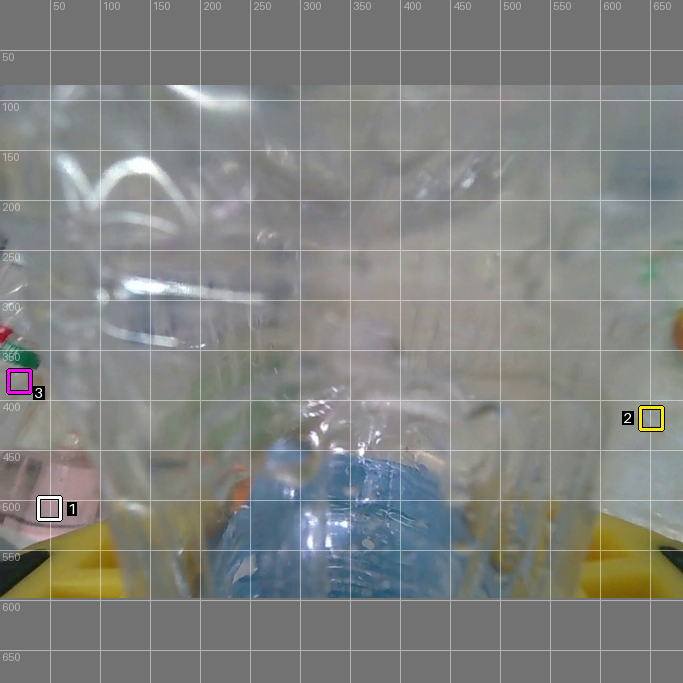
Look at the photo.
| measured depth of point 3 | 47.0 cm |
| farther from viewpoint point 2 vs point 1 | point 1 |
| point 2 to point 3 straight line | 58.8 cm |
